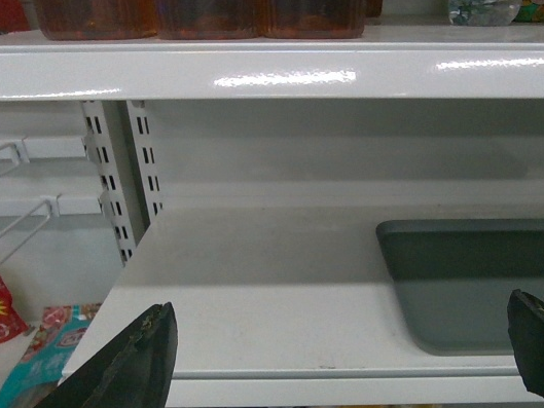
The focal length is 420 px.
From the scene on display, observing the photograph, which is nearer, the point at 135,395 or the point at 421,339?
the point at 135,395

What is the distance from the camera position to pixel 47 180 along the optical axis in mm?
677

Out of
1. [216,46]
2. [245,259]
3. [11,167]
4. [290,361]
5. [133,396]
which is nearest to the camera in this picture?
[133,396]

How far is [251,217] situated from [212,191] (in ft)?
0.259

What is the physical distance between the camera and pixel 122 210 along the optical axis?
0.720 meters

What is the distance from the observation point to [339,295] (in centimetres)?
49.0

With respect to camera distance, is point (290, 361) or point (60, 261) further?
point (60, 261)

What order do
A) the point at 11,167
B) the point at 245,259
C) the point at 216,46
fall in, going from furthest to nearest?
the point at 11,167 > the point at 245,259 > the point at 216,46

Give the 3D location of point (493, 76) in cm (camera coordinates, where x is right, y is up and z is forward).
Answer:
(13.1, 7.6, 24.0)

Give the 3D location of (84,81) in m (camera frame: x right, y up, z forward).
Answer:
(-0.110, 0.072, 0.257)

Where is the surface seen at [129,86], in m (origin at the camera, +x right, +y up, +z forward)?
(-0.085, 0.070, 0.258)

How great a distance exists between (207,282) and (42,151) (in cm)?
32.9

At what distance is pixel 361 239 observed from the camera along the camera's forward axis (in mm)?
596

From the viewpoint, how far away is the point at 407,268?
20.56 inches

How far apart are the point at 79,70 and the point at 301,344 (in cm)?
31.5

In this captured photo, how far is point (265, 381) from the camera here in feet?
1.279

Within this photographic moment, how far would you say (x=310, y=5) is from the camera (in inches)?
10.40

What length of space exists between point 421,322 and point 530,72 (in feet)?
0.930

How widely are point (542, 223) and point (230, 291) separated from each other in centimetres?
47.3

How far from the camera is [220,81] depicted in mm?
255

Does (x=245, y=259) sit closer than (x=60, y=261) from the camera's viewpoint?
Yes

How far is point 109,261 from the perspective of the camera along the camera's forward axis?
0.762 m

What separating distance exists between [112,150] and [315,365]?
1.525ft
